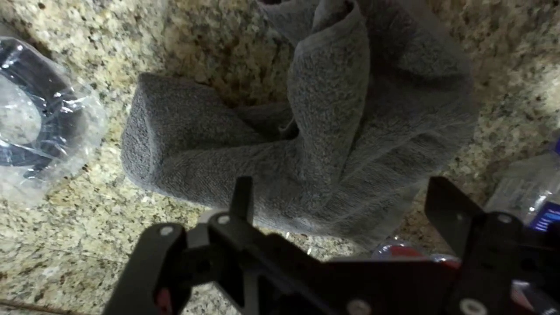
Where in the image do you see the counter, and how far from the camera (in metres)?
(196, 44), 0.275 metres

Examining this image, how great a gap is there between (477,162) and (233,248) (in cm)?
32.3

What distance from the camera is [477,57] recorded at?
27.8 centimetres

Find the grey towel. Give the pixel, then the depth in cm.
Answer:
(326, 144), 20.6 cm

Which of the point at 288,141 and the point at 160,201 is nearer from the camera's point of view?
the point at 288,141

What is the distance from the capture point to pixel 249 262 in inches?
3.64

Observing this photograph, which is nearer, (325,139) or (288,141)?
(325,139)

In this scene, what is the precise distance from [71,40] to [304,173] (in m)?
0.229

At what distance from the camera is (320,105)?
0.645 ft

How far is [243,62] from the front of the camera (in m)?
0.282

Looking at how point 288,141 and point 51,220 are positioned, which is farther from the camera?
point 51,220

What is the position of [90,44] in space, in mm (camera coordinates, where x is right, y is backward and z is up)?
(-164, -276, 98)

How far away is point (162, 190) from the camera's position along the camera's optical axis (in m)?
0.274

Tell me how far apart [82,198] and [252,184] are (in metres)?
0.311

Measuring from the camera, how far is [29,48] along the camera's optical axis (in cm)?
25.1

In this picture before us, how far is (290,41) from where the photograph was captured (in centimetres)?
25.3

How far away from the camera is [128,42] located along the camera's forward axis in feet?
0.901

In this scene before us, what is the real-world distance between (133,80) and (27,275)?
28.3 cm

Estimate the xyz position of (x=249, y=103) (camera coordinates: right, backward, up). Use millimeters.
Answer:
(-31, -304, 52)
